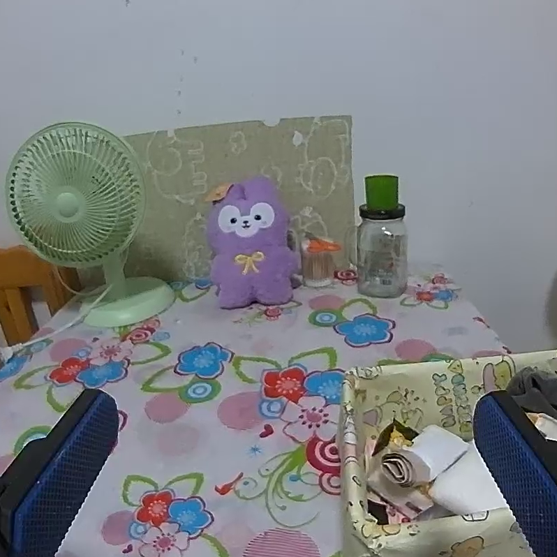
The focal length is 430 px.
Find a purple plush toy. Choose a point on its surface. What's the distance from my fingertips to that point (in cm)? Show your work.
Where the fingertips would meet: pixel (298, 389), depth ≈ 12.9 cm
Purple plush toy: pixel (251, 240), depth ≈ 66.7 cm
Forward = object depth - fingertip depth = 66.7 - 12.9 = 53.8 cm
Right of the fingertips ≈ -6.8 cm
Down from the fingertips ≈ -8.4 cm
Straight-line distance = sqrt(forward^2 + right^2 + down^2) = sqrt(53.8^2 + (-6.8)^2 + (-8.4)^2) = 54.9 cm
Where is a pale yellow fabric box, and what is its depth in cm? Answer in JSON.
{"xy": [438, 554], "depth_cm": 17.9}
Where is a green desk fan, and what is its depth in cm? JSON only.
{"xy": [79, 212], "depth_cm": 53.1}
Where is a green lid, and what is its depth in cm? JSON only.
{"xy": [382, 193], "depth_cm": 62.4}
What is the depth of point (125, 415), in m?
0.433
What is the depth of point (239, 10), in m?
0.643
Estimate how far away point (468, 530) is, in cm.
17.7
